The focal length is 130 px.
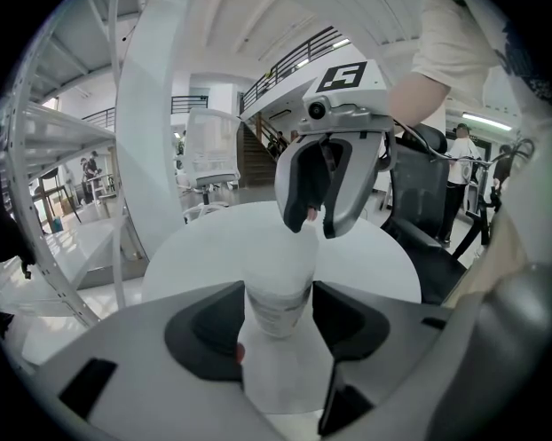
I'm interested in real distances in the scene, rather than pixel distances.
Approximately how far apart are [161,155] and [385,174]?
12.743 ft

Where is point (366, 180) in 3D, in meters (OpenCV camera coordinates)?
(0.059, -0.026, 0.076)

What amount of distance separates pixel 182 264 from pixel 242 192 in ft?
7.339

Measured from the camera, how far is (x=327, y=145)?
0.116 m

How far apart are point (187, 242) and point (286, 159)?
9.34 inches

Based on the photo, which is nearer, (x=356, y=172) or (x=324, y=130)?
(x=356, y=172)

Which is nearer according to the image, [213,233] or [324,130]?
[324,130]

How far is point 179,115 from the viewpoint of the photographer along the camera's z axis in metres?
3.674

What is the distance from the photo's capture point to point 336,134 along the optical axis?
10.7 centimetres

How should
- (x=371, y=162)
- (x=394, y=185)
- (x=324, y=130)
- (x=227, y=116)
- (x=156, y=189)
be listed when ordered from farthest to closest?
1. (x=227, y=116)
2. (x=394, y=185)
3. (x=156, y=189)
4. (x=324, y=130)
5. (x=371, y=162)

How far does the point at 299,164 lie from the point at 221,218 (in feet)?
0.904

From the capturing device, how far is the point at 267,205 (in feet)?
1.445

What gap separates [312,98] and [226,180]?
1074 mm

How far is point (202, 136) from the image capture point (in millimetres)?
760

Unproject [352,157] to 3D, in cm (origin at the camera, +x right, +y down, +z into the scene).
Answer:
(5.7, -4.7, 8.7)

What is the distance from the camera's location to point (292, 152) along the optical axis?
127mm

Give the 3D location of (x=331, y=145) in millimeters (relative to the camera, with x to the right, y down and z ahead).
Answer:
(51, -70, 109)

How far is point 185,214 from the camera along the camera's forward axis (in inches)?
43.01

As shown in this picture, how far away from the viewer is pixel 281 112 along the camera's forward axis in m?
3.866

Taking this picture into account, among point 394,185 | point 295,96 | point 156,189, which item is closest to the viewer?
point 156,189

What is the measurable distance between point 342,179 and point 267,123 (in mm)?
5036

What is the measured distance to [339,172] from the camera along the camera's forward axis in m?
0.087

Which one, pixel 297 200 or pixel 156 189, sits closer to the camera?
pixel 297 200
